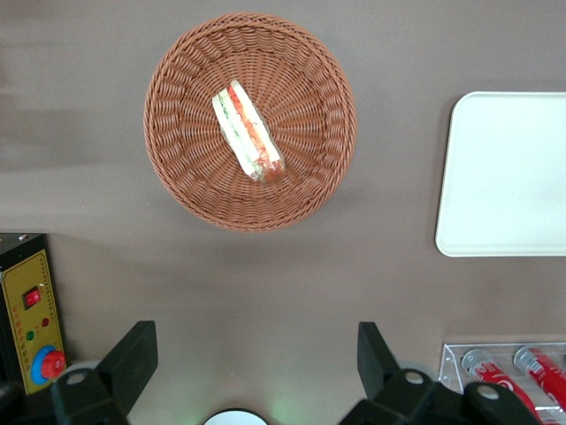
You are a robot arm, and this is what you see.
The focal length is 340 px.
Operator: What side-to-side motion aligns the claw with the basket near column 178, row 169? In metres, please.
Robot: Left by 0.144 m
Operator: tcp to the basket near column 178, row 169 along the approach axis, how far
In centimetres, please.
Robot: ~35.9 cm
